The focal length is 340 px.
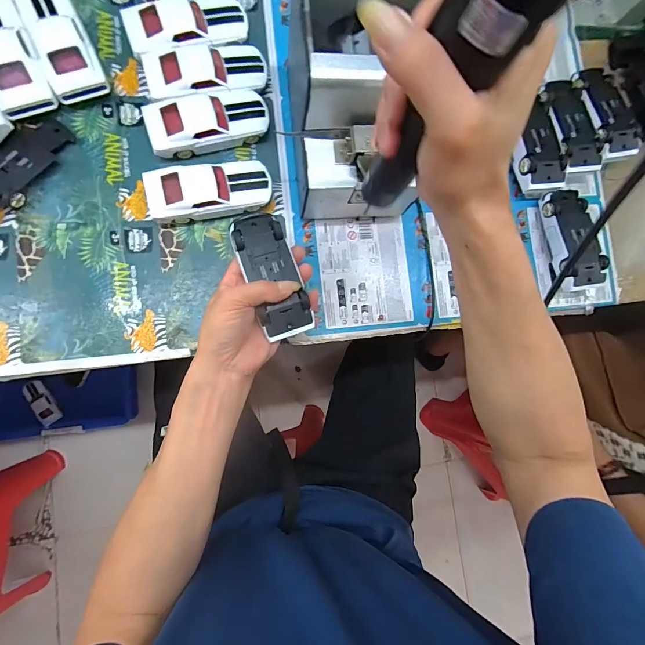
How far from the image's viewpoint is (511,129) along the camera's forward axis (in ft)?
0.570

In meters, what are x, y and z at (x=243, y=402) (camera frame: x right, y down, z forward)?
(-0.078, 0.079, 0.335)

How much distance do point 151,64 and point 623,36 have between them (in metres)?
0.642

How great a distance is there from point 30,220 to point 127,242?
0.099m

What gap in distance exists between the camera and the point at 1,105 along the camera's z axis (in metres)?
0.340

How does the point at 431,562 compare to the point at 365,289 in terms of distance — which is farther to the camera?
the point at 431,562

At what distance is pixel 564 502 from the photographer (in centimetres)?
24.3

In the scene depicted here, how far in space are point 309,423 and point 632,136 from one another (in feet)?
2.796

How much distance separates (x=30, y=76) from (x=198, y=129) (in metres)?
0.170

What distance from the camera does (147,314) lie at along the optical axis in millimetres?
369

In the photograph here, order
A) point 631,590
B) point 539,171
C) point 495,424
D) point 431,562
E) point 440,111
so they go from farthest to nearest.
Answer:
point 431,562 → point 539,171 → point 495,424 → point 631,590 → point 440,111

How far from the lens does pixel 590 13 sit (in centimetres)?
49.5

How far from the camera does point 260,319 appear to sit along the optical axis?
0.332 metres

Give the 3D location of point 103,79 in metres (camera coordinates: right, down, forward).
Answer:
(-0.231, -0.256, 0.360)

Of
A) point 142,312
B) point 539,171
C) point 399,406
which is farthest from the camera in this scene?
point 399,406

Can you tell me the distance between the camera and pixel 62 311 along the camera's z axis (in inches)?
14.15

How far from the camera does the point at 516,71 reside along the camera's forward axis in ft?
0.531

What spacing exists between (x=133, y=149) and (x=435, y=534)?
1376 millimetres

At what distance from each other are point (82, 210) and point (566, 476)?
524 mm

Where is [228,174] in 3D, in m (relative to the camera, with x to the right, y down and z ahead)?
(-0.103, -0.162, 0.372)

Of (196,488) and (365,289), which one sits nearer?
(196,488)

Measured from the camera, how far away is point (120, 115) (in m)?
0.383

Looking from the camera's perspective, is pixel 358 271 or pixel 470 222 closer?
pixel 470 222
